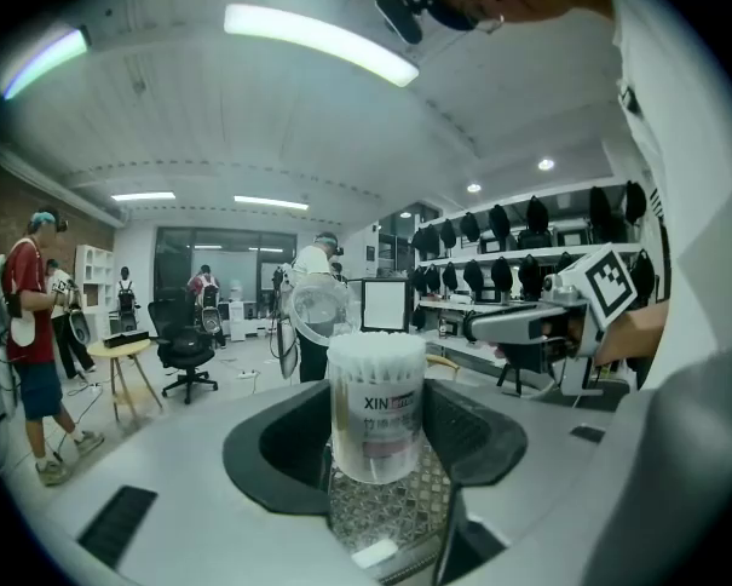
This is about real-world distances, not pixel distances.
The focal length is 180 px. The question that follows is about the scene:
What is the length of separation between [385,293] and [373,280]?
0.522ft

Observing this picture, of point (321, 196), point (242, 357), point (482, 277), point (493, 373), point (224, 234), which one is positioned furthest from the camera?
point (224, 234)

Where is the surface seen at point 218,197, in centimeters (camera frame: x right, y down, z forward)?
(-293.0, -187.3, 284.3)

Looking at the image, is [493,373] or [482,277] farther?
[493,373]

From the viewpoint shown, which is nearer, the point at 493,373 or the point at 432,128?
the point at 432,128

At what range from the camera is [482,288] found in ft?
4.921

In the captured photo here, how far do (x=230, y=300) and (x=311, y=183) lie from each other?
2938mm

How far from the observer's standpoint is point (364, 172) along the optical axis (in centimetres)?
247.5

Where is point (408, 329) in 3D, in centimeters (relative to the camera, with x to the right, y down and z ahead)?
(34.9, 30.6, 147.0)

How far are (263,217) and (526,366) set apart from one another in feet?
16.665

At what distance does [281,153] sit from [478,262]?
2.668 metres

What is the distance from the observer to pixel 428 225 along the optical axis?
181.1 centimetres

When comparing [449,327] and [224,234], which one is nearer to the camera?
[449,327]

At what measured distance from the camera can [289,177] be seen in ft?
8.341

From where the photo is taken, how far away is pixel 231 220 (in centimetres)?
366.1

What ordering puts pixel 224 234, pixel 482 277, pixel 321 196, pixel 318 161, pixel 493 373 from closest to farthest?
pixel 482 277, pixel 493 373, pixel 318 161, pixel 321 196, pixel 224 234

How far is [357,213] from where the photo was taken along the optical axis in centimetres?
406.8

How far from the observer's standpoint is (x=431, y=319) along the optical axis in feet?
6.711

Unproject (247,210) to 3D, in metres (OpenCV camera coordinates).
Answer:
(-2.727, -1.896, 3.604)

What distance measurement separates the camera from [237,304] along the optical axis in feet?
11.419

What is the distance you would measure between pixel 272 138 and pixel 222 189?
69.20 inches

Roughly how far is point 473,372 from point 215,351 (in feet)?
13.601

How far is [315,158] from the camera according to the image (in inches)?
83.59
